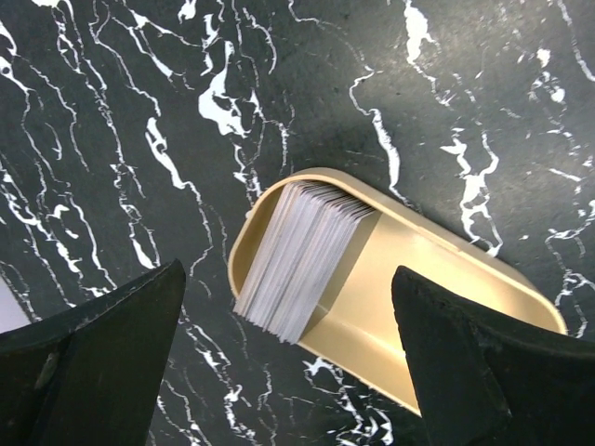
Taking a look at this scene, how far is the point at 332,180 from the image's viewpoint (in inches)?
7.49

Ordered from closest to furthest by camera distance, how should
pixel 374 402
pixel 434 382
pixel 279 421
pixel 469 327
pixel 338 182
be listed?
pixel 469 327, pixel 434 382, pixel 338 182, pixel 374 402, pixel 279 421

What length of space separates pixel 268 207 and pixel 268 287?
45 mm

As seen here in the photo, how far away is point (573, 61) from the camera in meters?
0.190

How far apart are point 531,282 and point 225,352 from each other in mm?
226

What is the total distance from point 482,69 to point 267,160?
0.135m

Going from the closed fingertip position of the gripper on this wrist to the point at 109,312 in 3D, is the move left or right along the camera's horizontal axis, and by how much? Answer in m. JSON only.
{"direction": "left", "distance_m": 0.044}

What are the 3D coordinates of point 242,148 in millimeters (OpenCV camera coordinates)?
(-32, -51, 242)

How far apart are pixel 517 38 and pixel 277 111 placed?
13.8cm

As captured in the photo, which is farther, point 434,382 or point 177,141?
point 177,141

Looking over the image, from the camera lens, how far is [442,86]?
0.676 feet

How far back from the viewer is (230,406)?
31.2cm

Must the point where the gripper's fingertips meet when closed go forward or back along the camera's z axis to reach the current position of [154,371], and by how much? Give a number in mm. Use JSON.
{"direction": "back", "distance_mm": 31}

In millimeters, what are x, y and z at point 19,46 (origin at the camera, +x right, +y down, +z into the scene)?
(-192, -127, 255)

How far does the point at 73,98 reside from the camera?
25.7cm

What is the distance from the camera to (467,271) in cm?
23.2

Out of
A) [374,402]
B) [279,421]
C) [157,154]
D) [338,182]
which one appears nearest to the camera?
[338,182]

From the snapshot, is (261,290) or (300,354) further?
(300,354)

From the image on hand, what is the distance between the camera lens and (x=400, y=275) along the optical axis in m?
0.137

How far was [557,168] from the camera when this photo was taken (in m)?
0.205

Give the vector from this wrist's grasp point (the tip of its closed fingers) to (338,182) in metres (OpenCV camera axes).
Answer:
(0.027, -0.041, 0.040)

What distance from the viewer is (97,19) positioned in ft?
0.778

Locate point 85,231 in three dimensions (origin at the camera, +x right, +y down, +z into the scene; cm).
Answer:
(-16.5, 0.5, 29.0)

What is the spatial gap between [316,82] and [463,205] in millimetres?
117

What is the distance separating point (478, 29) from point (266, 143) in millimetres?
135

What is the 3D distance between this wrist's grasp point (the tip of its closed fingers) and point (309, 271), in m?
0.045

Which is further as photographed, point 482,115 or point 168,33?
point 168,33
